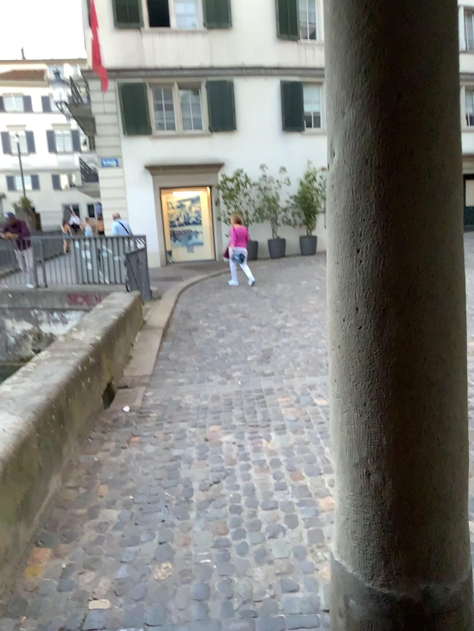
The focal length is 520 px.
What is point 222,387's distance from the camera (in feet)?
15.5

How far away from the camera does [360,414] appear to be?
4.71 feet

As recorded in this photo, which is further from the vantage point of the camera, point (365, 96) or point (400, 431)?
point (400, 431)

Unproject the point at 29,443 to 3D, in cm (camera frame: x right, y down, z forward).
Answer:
(-104, 68, 263)

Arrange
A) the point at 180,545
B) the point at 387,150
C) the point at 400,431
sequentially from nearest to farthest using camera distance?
the point at 387,150
the point at 400,431
the point at 180,545

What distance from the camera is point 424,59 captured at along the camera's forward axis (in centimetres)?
124

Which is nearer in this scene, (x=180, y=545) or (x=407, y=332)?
(x=407, y=332)

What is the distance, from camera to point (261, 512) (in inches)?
105

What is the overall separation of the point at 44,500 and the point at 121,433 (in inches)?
44.0

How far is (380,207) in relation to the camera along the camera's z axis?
1.31 metres

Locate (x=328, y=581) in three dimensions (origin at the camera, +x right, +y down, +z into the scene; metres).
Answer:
(0.31, 0.92, 1.76)

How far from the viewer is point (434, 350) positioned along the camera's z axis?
1.35 meters

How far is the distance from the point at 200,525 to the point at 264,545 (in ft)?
1.21

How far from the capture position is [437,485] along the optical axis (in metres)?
1.41

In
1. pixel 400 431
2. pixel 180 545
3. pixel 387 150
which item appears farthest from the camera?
pixel 180 545

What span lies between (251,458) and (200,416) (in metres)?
0.91

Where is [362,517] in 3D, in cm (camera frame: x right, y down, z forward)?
(36, 59, 148)

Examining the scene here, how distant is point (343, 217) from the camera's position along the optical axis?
1.38 m

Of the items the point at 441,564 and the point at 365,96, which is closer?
the point at 365,96

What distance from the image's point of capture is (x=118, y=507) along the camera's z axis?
2855 millimetres

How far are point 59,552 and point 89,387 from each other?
5.97 ft

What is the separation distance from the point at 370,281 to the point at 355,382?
0.28m

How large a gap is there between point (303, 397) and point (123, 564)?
7.36 ft
